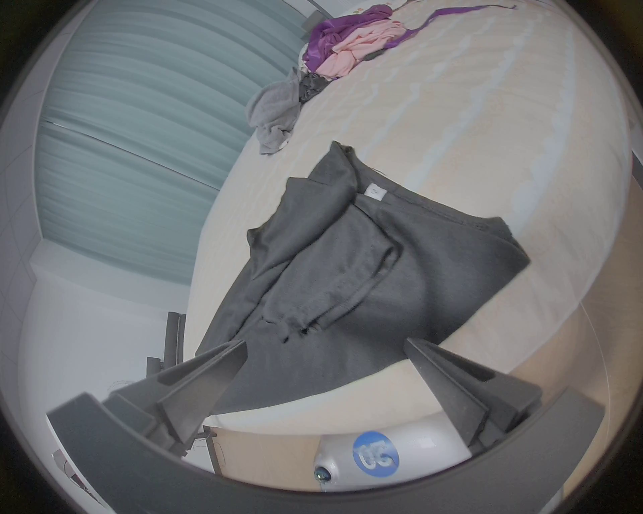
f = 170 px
Verify: the spot at pixel column 275, row 255 has smaller depth from the camera than the spot at pixel column 386, row 298.
a. Yes
b. No
Answer: b. No
What distance is the spot at pixel column 247, row 368 from the camera at?
a. 122 millimeters
b. 214 millimeters
Answer: b. 214 millimeters
Which one is closer up, the spot at pixel column 173, row 304 or the spot at pixel column 425, row 345?
a. the spot at pixel column 173, row 304
b. the spot at pixel column 425, row 345
Answer: b. the spot at pixel column 425, row 345
What's the distance between the spot at pixel column 441, row 212 and the spot at pixel column 386, row 298?
a. 36 millimeters
b. 68 millimeters
c. 129 millimeters
d. 19 millimeters
Answer: b. 68 millimeters
So how far is the spot at pixel column 425, row 345 from the spot at pixel column 247, row 368?
a. 161 millimeters
b. 243 millimeters
Answer: b. 243 millimeters
So how far away from us is the spot at pixel column 287, row 113 in this picture?
a. 368 millimeters
b. 641 millimeters
Answer: a. 368 millimeters
What is the depth value of the spot at pixel column 441, row 212?
a. 145 millimeters
b. 217 millimeters
c. 324 millimeters
d. 97 millimeters
Answer: d. 97 millimeters
